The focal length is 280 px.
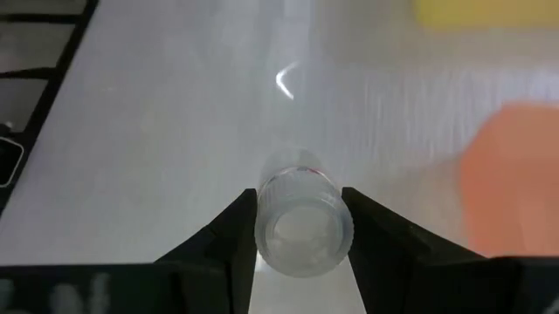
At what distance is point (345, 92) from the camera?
28.7 centimetres

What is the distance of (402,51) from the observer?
0.301 m

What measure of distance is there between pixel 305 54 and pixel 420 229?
0.269 meters

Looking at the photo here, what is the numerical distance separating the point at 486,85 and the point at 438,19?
0.286ft

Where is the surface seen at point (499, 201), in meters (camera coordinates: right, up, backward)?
(0.184, -0.038, -0.235)

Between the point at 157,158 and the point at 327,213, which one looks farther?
the point at 157,158

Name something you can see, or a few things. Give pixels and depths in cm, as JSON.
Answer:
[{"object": "medicine bottle", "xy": [302, 223], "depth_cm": 8.8}]

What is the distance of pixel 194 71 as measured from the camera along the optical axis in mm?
311

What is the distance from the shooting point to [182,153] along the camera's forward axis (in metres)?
0.275

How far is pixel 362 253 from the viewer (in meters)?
0.085

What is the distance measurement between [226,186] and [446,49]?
268 mm

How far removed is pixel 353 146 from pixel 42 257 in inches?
11.47

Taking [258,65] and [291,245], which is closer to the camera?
[291,245]

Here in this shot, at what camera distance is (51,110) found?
306mm

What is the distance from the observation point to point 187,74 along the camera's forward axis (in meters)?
0.310

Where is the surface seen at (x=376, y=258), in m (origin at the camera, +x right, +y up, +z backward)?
(0.026, -0.028, -0.077)

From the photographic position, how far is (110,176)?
271 millimetres

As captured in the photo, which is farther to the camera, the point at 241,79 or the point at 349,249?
the point at 241,79
